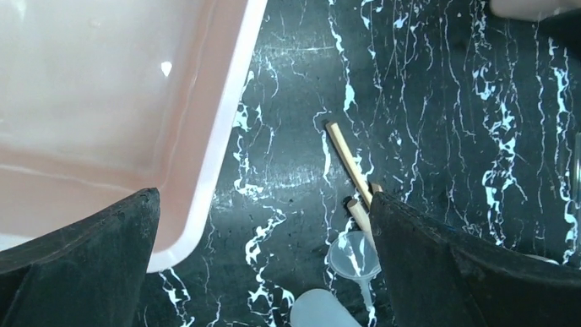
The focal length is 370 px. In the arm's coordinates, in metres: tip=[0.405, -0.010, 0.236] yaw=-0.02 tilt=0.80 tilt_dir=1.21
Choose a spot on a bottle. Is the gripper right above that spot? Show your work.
Bottle: at (331, 326)
Going straight down, the gripper lands at: (226, 166)
Gap right in the picture ~ 0.118 m
Gap up in the picture ~ -0.178 m
Picture right, in the arm's axes = (cos(yaw), sin(yaw)) = (cos(-0.02), sin(-0.02)) = (1.000, -0.020)
Picture up, in the arm's axes = (-sin(yaw), cos(yaw)) = (0.020, 1.000)
Move = gap right * picture right + gap up * picture up = 0.118 * (1.000, -0.020) + (-0.178) * (0.020, 1.000) = (0.114, -0.180) m
Target = tip + move = (0.405, -0.010) + (0.114, -0.180) = (0.519, -0.190) m
Length of the move = sqrt(0.114**2 + (-0.180)**2) = 0.213 m
Lined up (within 0.02 m)? 0.213 >= 0.02, so no
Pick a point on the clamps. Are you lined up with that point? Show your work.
Clamps: at (348, 157)
Going straight down, the gripper lands at: (226, 166)
Gap right in the picture ~ 0.160 m
Gap up in the picture ~ -0.021 m (measured in the arm's xy plane; from this camera angle, the point appears above the landing spot)
Picture right, in the arm's axes = (cos(yaw), sin(yaw)) = (cos(-0.02), sin(-0.02)) = (1.000, -0.020)
Picture up, in the arm's axes = (-sin(yaw), cos(yaw)) = (0.020, 1.000)
Move = gap right * picture right + gap up * picture up = 0.160 * (1.000, -0.020) + (-0.021) * (0.020, 1.000) = (0.160, -0.024) m
Target = tip + move = (0.405, -0.010) + (0.160, -0.024) = (0.565, -0.034) m
Length of the move = sqrt(0.160**2 + (-0.024)**2) = 0.162 m
Lined up (within 0.02 m)? 0.162 >= 0.02, so no
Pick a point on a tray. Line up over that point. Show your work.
Tray: at (86, 73)
Going straight down, the gripper lands at: (226, 166)
Gap right in the picture ~ -0.091 m
Gap up in the picture ~ 0.063 m
Picture right, in the arm's axes = (cos(yaw), sin(yaw)) = (cos(-0.02), sin(-0.02)) = (1.000, -0.020)
Picture up, in the arm's axes = (-sin(yaw), cos(yaw)) = (0.020, 1.000)
Move = gap right * picture right + gap up * picture up = -0.091 * (1.000, -0.020) + 0.063 * (0.020, 1.000) = (-0.090, 0.065) m
Target = tip + move = (0.405, -0.010) + (-0.090, 0.065) = (0.315, 0.055) m
Length of the move = sqrt((-0.090)**2 + 0.065**2) = 0.111 m
Lined up already (within 0.02 m)? 0.111 >= 0.02, so no
